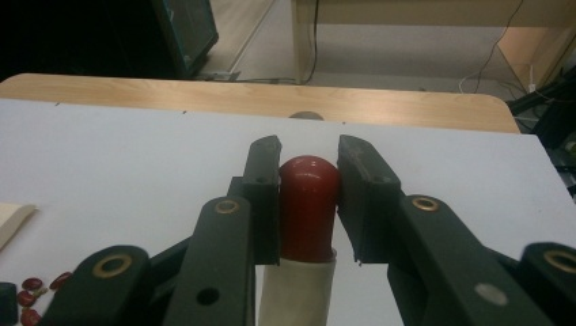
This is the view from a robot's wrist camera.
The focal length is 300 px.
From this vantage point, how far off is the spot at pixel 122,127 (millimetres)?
363 mm

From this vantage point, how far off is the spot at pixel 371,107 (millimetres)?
385 mm

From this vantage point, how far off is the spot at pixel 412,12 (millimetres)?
1243 mm

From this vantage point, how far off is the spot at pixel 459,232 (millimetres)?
63 mm

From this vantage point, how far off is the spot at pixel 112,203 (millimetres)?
281 mm

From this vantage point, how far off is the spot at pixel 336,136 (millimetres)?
324 mm

